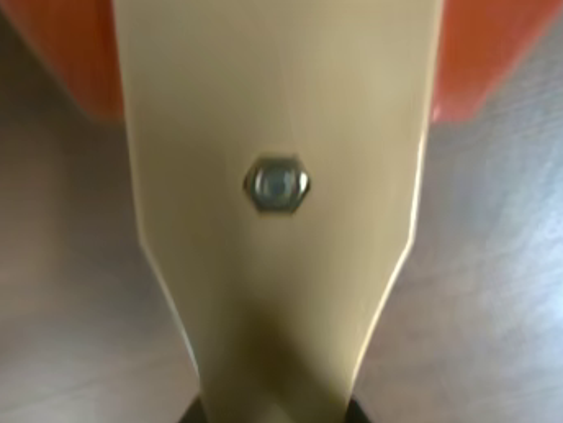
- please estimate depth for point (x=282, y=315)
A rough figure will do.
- 0.07 meters
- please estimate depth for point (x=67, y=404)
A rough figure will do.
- 0.18 meters
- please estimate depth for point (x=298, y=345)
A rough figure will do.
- 0.07 meters
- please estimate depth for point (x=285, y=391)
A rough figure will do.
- 0.08 meters
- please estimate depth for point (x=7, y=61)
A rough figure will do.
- 0.13 meters
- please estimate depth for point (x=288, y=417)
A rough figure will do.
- 0.08 meters
